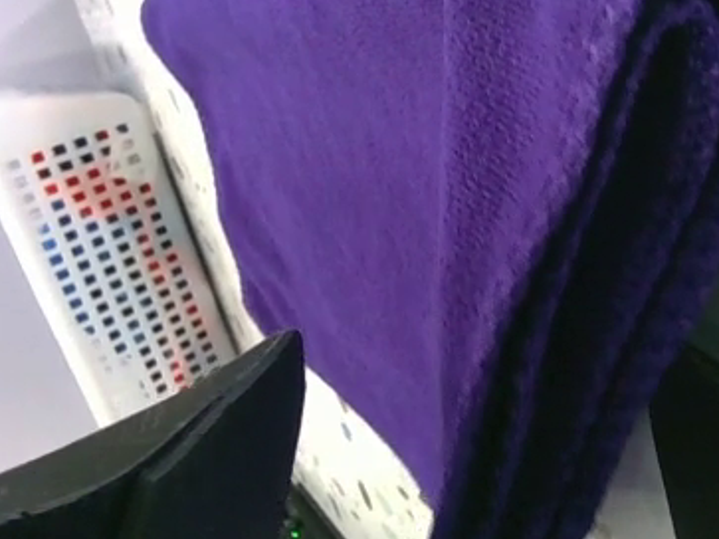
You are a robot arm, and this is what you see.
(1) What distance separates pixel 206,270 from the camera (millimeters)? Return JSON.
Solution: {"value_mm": 594}
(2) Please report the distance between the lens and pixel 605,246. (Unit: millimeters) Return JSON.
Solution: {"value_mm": 97}
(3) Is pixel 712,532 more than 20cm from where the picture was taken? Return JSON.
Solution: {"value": false}
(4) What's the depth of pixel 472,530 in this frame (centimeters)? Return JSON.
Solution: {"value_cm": 11.7}
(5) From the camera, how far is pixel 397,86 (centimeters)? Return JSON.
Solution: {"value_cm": 16.7}
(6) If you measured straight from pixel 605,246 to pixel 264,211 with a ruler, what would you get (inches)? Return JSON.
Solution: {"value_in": 8.8}
